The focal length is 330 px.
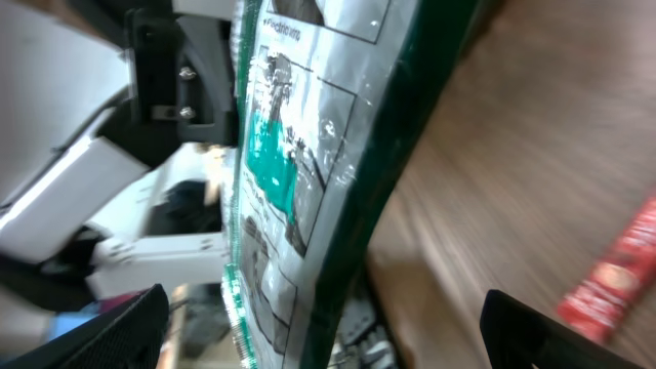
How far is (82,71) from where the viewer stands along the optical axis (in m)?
2.178

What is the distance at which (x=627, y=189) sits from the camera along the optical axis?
26.0 centimetres

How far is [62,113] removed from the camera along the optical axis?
2.241m

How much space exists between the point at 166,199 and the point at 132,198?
579mm

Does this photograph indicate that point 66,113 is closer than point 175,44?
No

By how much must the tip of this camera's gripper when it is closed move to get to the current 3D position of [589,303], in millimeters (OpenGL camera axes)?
(203, -57, -157)

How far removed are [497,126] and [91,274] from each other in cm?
48.7

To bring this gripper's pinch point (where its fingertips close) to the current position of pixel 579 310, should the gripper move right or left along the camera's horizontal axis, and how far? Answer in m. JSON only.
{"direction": "right", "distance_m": 0.199}

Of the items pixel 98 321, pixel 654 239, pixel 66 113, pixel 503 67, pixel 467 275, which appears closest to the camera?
pixel 98 321

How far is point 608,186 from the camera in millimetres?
272

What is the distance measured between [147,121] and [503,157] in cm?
34.4

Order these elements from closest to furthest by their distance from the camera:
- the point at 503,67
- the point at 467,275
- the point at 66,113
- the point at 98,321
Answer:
the point at 98,321
the point at 467,275
the point at 503,67
the point at 66,113

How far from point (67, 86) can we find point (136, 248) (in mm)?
2449

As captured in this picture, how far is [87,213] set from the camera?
0.322 metres

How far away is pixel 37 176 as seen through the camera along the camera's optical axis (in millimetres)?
305

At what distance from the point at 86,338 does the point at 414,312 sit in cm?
39.4

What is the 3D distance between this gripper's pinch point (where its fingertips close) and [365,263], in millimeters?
430

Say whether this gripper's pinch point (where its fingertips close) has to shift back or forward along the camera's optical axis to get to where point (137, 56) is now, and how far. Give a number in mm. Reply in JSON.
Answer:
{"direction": "forward", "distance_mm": 88}

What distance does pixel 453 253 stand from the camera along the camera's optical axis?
38.0 cm

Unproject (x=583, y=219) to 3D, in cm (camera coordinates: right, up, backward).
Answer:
(22.0, -3.1, -28.0)

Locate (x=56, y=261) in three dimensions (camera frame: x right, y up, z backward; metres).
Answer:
(-0.287, -0.084, -0.353)

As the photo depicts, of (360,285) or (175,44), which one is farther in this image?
(360,285)

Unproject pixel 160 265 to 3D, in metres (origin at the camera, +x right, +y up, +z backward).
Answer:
(-0.193, -0.097, -0.387)

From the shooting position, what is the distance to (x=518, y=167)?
344 mm

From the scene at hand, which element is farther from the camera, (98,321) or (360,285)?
(360,285)

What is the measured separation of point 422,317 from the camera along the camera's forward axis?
0.391 m

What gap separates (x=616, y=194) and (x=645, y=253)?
53mm
